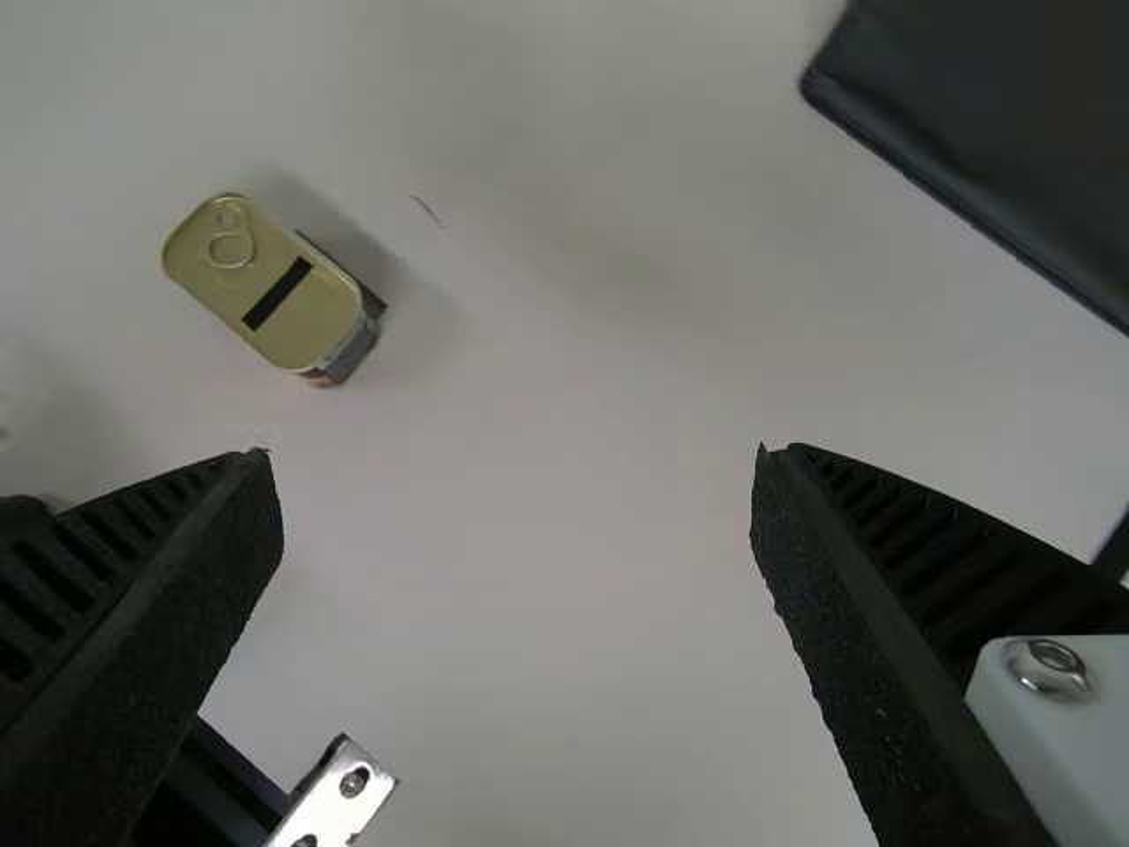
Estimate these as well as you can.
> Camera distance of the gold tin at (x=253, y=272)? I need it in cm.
33.5 cm
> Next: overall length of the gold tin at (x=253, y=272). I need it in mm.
107 mm
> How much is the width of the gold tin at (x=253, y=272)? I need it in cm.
5.5 cm
